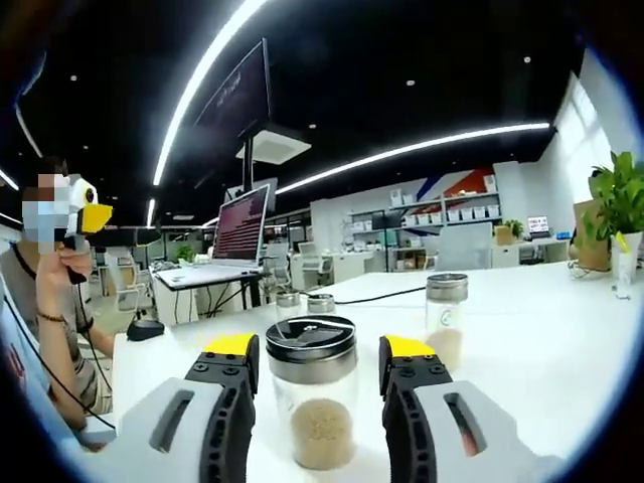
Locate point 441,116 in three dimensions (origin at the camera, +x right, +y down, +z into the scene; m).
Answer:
(1.892, -1.949, 2.493)

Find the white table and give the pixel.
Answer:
(534, 342)

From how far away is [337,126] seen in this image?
2.90 m

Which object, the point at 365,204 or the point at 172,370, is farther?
the point at 365,204

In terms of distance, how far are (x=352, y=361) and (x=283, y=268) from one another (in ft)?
9.05

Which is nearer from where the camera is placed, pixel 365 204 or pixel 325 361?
pixel 325 361

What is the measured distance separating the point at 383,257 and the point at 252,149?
4.10 m

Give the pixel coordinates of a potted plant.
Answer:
(616, 206)

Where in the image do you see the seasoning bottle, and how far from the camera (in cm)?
(315, 396), 8.9 cm

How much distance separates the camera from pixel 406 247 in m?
5.08

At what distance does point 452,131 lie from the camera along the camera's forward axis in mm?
2866

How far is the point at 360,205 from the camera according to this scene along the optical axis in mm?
5579

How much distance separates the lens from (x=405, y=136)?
3224mm

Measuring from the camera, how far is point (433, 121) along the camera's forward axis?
2656 millimetres

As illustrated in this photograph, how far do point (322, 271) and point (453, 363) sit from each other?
3.66m

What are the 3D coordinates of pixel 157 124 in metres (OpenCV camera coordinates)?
(-2.232, -1.598, 1.921)

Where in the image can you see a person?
[49,292]

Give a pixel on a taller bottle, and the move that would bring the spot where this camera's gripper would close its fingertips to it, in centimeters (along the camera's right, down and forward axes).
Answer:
[446,314], offset (13.0, 2.8, 7.0)

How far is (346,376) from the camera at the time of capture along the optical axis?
9.4 cm

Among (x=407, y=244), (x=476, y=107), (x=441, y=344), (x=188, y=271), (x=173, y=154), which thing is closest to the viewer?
(x=441, y=344)

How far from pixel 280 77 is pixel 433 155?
384.2cm

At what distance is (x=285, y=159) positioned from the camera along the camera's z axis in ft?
11.63
